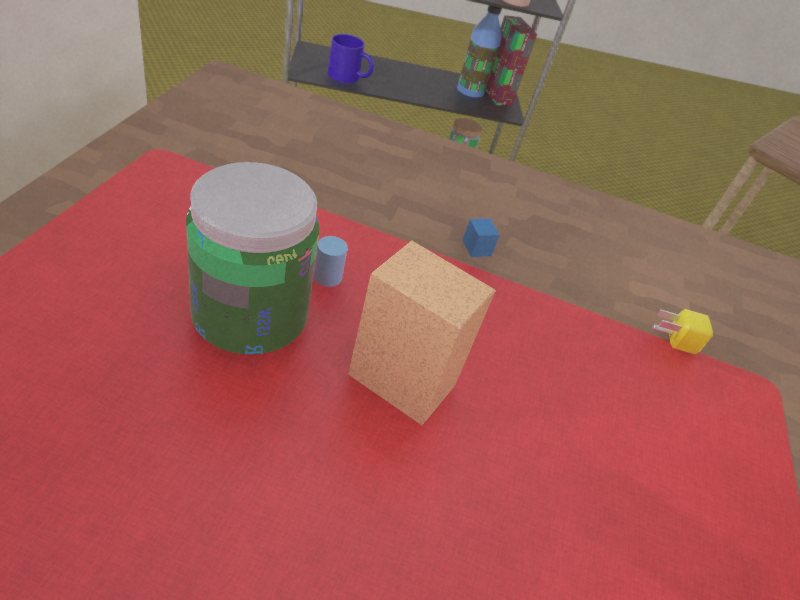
Would you say the charger located at (686, 330) sits under 24cm away from the camera? Write 1 for yes and 0 for no. -> 0
Camera distance of the cylinder located at (330, 261), in cm? Answer in a sentence. -> The camera is separated from the cylinder located at (330, 261) by 46.0cm.
How long would a straight line from the box located at (417, 329) to the cylinder located at (330, 261) be, in cm? Answer in a sentence. -> The distance from the box located at (417, 329) to the cylinder located at (330, 261) is 12.8cm.
